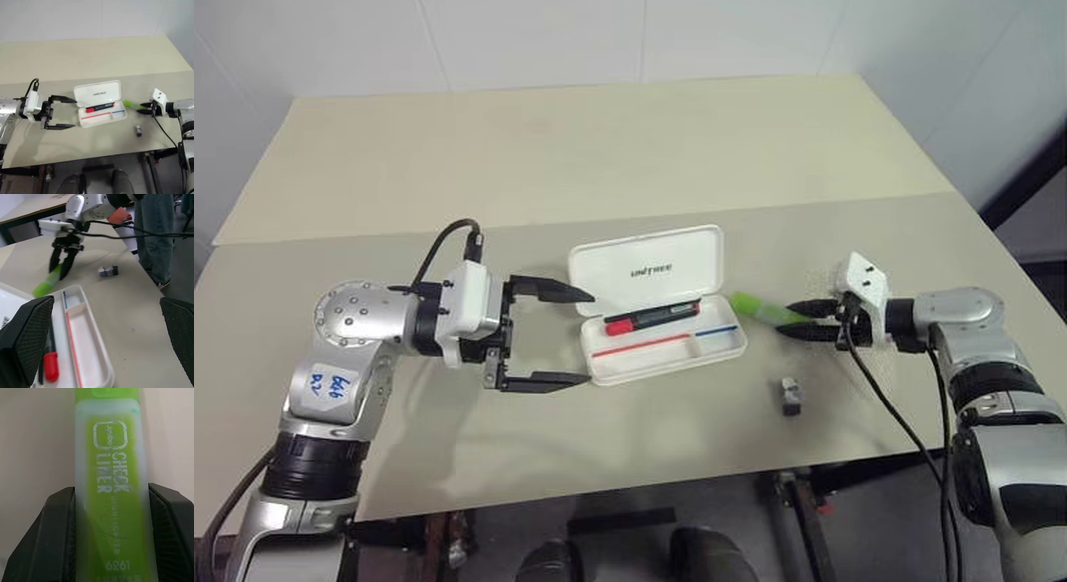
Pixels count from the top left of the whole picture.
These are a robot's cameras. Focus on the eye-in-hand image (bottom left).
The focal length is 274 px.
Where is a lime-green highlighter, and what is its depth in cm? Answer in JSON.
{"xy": [112, 451], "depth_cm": 8.8}
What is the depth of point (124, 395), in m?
0.096
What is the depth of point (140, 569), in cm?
7.7
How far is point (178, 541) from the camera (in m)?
0.064
